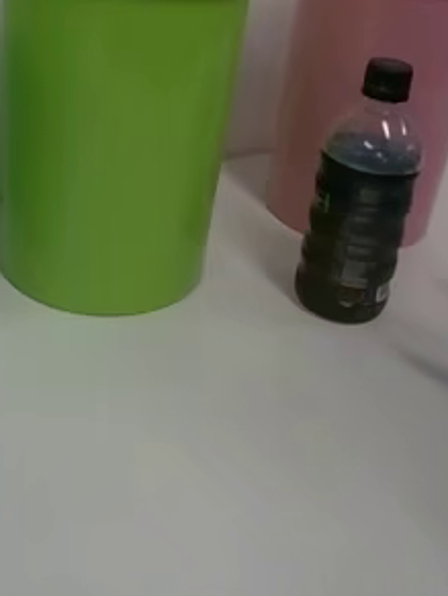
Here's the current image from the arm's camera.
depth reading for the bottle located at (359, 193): 0.489m.
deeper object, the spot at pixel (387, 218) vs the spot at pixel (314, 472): The spot at pixel (387, 218).
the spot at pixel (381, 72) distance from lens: 0.462m.
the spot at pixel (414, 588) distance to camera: 0.378m.
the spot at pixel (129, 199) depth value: 0.471m.
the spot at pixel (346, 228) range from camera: 0.506m.
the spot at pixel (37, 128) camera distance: 0.458m.
